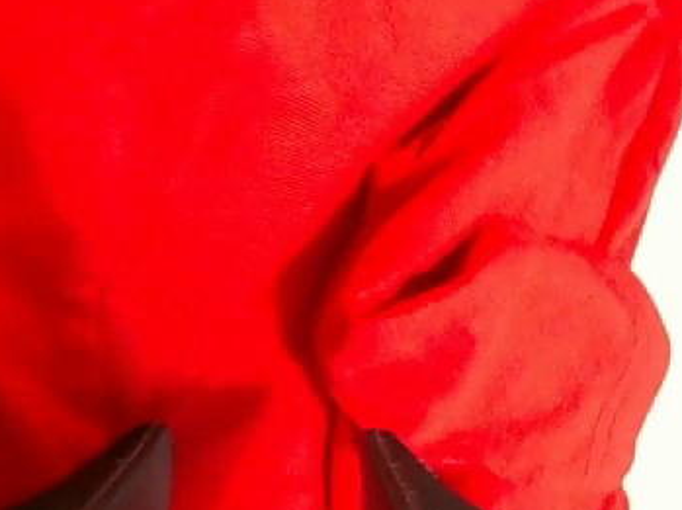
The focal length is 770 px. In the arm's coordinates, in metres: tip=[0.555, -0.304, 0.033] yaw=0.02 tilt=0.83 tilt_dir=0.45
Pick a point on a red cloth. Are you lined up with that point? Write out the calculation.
Red cloth: at (266, 165)
Where the gripper would land, going straight down: (235, 426)
Offset right in the image: about 0.011 m
Offset up in the image: about 0.051 m
Image right, in the arm's axes = (cos(yaw), sin(yaw)) = (cos(0.02), sin(0.02)) = (1.000, 0.020)
Image up, in the arm's axes = (-sin(yaw), cos(yaw)) = (-0.020, 1.000)
Move = offset right * image right + offset up * image up = 0.011 * (1.000, 0.020) + 0.051 * (-0.020, 1.000) = (0.010, 0.051) m
Target = tip + move = (0.555, -0.304) + (0.010, 0.051) = (0.565, -0.253) m
Length of the move = sqrt(0.010^2 + 0.051^2) = 0.052 m
Lined up (within 0.02 m)? 0.052 >= 0.02, so no
